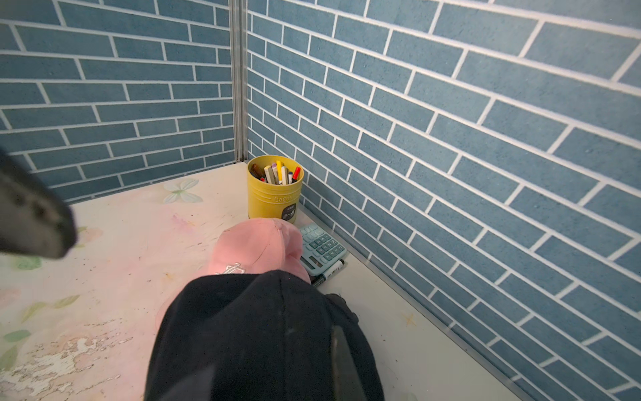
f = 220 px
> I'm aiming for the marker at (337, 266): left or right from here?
right
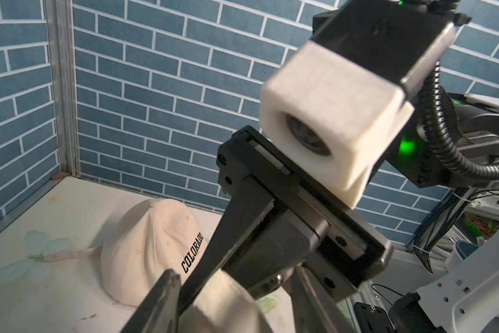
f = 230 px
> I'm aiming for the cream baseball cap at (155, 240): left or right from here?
left
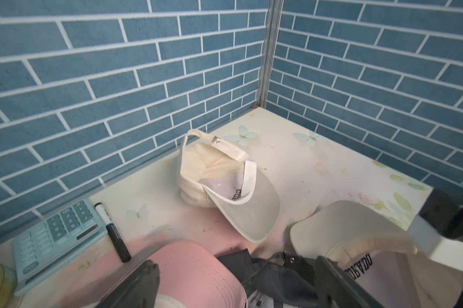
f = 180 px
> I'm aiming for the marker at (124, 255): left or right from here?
left
